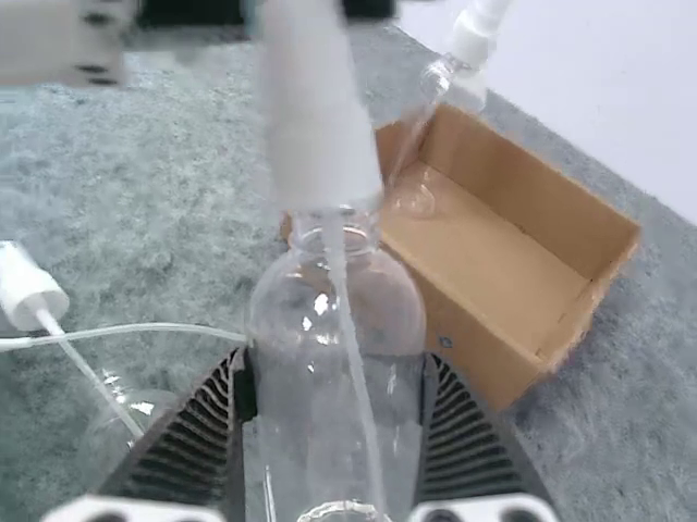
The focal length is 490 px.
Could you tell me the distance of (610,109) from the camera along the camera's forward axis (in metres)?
0.517

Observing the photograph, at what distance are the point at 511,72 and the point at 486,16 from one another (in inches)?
12.52

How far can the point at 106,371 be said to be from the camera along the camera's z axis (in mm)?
242

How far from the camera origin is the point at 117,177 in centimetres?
33.2

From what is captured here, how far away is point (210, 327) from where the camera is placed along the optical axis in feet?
0.897

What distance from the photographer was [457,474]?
87 millimetres

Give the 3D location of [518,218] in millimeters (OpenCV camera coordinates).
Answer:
(142, -39, 435)

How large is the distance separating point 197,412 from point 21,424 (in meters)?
0.168

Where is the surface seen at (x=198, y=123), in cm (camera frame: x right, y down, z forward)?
(-12.7, -11.1, 39.2)

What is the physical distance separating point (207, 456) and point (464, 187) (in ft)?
1.307

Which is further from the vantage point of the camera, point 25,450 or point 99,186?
point 99,186

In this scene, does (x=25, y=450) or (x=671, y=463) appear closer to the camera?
(x=25, y=450)

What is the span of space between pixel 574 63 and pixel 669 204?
0.591ft

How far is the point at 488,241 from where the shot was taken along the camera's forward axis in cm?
42.0

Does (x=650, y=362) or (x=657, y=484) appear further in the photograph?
(x=650, y=362)

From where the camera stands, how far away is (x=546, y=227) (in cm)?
42.3

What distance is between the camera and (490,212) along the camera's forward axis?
1.457 feet

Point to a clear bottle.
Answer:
(332,315)

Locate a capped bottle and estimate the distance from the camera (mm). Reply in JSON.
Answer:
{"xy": [452, 65], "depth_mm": 313}
